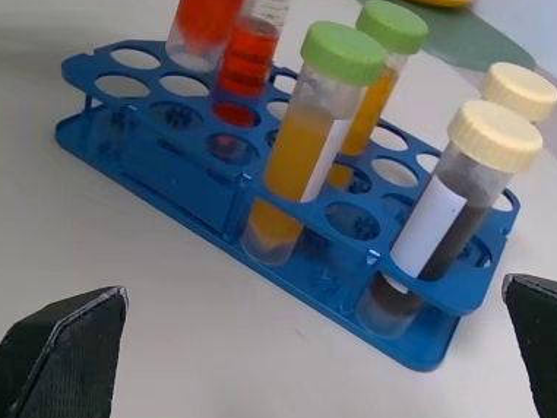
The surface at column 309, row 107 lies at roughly 0.247m from the camera.
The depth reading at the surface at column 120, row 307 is 0.098m.
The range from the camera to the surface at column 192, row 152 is 0.280m.
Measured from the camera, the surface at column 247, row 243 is 0.289m away.
